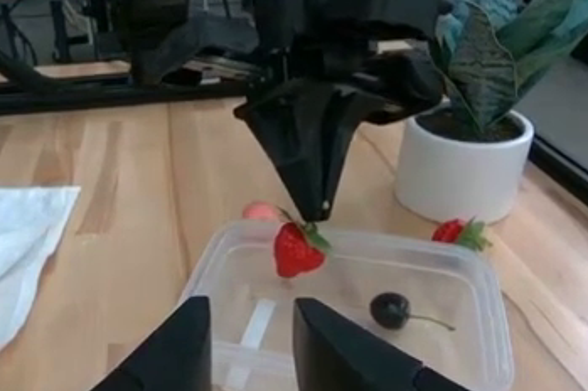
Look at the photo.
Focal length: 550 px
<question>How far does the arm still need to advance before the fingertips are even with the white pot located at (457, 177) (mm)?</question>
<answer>326 millimetres along the approach axis.</answer>
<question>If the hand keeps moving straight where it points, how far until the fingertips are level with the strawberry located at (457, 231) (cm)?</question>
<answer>28.2 centimetres in the pointing direction.</answer>
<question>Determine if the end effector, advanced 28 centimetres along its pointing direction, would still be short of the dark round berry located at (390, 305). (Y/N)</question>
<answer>N.</answer>
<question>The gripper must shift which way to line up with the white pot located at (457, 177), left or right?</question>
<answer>Should be right.</answer>
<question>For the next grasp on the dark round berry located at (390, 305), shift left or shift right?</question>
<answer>Right!</answer>
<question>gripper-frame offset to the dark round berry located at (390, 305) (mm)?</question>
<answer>Shift 101 millimetres right, 112 millimetres down and 213 millimetres forward.</answer>
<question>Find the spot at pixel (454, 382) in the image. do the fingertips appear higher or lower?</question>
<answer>The fingertips are higher in the image.</answer>
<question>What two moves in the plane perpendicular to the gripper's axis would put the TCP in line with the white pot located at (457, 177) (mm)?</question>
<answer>To line the gripper up with the white pot located at (457, 177) in its own frame, it should move 183 millimetres right and 60 millimetres down.</answer>
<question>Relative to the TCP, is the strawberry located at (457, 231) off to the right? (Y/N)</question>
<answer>Y.</answer>
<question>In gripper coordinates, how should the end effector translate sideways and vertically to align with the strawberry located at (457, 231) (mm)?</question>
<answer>The in-plane displacement from the gripper axis to the strawberry located at (457, 231) amounts to 169 millimetres right and 89 millimetres down.</answer>
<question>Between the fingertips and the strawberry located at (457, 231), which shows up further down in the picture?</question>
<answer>The fingertips are further down in the picture.</answer>
